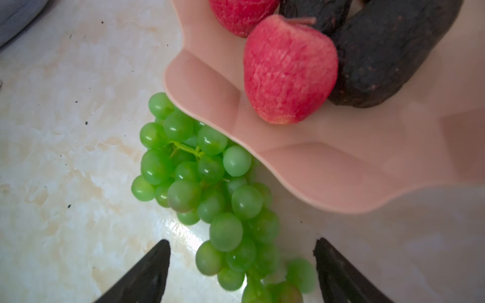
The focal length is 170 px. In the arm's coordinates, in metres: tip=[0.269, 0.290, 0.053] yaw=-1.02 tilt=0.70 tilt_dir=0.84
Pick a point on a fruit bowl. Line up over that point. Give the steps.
Fruit bowl: at (352, 157)
Spot straight below the gripper: (239, 248)
Offset right in the picture ≈ 0.067 m
Offset up in the picture ≈ 0.047 m
Picture right, in the arm's axes = (cos(yaw), sin(yaw)) = (cos(-1.02), sin(-1.02)) = (0.523, -0.852)
Picture up, in the arm's axes = (-sin(yaw), cos(yaw)) = (0.852, 0.523)
Move = offset right × picture right + offset up × picture up = 0.067 × (0.523, -0.852) + 0.047 × (0.852, 0.523) = (0.075, -0.033) m
Goal = tip + move = (0.269, 0.290) + (0.075, -0.033) = (0.344, 0.257) m
Distance to move = √(0.075² + (-0.033)²) = 0.082 m
Already lined up (within 0.02 m)? 0.082 ≥ 0.02, so no
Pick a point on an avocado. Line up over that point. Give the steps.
Avocado: at (386, 40)
Spot straight below the gripper: (239, 248)
Offset right in the picture ≈ 0.081 m
Offset up in the picture ≈ 0.102 m
Picture right, in the arm's axes = (cos(yaw), sin(yaw)) = (cos(-1.02), sin(-1.02)) = (0.523, -0.852)
Picture up, in the arm's axes = (-sin(yaw), cos(yaw)) = (0.852, 0.523)
Move = offset right × picture right + offset up × picture up = 0.081 × (0.523, -0.852) + 0.102 × (0.852, 0.523) = (0.129, -0.016) m
Goal = tip + move = (0.269, 0.290) + (0.129, -0.016) = (0.398, 0.274) m
Distance to move = √(0.129² + (-0.016)²) = 0.130 m
Already lined up (within 0.02 m)? 0.130 ≥ 0.02, so no
